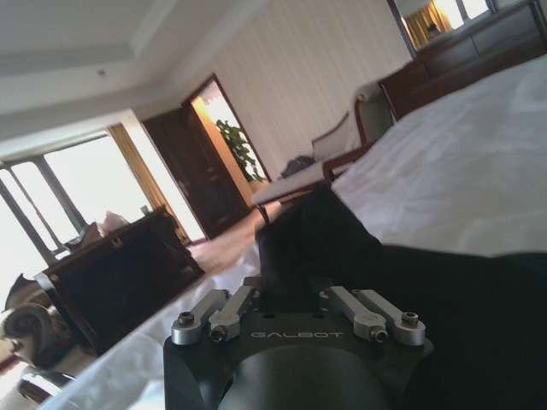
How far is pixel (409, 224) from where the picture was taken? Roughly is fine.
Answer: 0.4 metres
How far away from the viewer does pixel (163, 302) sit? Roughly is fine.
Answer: 3.2 metres
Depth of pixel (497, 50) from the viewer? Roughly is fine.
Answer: 2.4 metres
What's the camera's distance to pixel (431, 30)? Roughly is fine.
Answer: 3.0 metres
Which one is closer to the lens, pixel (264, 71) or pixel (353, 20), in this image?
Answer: pixel (353, 20)
